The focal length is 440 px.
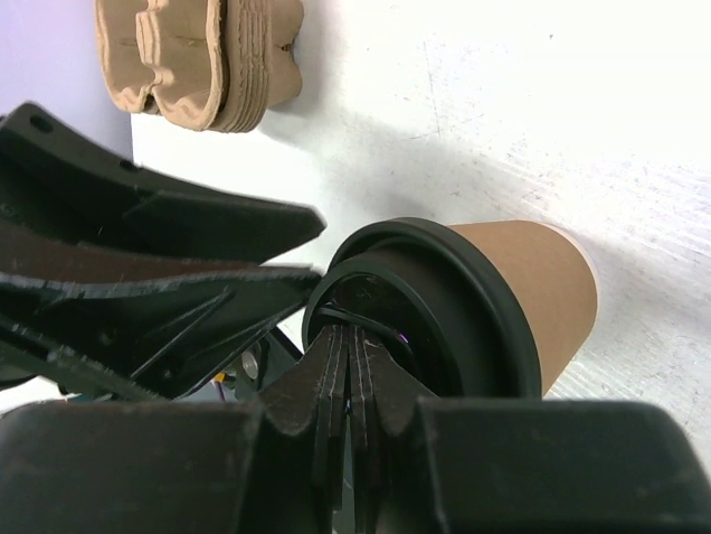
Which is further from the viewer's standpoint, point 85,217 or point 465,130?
point 465,130

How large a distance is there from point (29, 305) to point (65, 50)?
52.9 centimetres

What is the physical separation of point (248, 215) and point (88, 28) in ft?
1.677

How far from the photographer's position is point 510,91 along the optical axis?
19.5cm

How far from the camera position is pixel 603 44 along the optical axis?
164 millimetres

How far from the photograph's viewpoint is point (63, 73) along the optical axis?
1.730 ft

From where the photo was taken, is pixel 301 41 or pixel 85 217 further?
pixel 301 41

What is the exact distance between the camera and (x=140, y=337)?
16.2 centimetres

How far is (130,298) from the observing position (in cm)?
14.7

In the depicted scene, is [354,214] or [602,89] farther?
[354,214]

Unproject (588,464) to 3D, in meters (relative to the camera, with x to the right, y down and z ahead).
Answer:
(0.016, 0.013, 0.030)

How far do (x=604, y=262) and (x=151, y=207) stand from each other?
0.611ft

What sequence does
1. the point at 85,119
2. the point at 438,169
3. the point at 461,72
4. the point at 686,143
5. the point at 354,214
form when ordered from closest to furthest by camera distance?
the point at 686,143, the point at 461,72, the point at 438,169, the point at 354,214, the point at 85,119

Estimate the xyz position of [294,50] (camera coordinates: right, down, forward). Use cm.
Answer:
(-4.1, -14.7, 29.6)

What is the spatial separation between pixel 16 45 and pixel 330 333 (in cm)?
57.9

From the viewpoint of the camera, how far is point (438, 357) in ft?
0.409

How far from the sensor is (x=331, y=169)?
11.63 inches

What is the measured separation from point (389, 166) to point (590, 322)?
0.445 feet

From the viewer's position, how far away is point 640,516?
2.8 cm

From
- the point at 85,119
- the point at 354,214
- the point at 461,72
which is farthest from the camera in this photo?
the point at 85,119

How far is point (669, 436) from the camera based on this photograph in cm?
3.1

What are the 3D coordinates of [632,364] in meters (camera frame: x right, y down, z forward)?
(0.115, 0.040, 0.182)

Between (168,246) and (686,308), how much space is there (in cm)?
20.9
